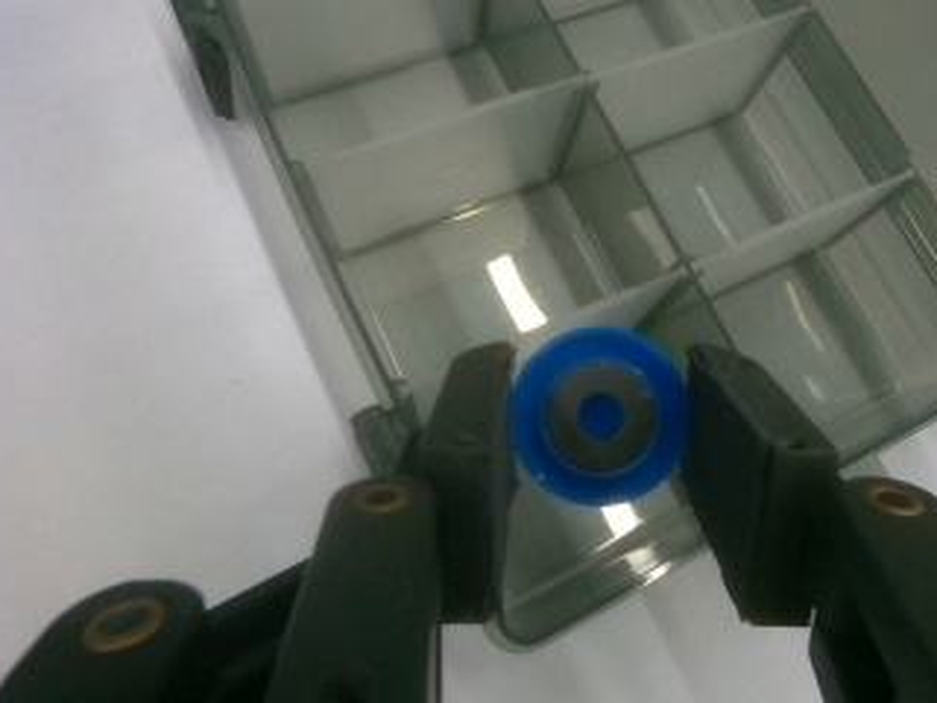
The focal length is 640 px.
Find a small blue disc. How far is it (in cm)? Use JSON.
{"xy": [590, 352], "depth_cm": 9.0}
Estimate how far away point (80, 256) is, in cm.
15.4
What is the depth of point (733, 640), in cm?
15.4
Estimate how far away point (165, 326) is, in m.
0.153
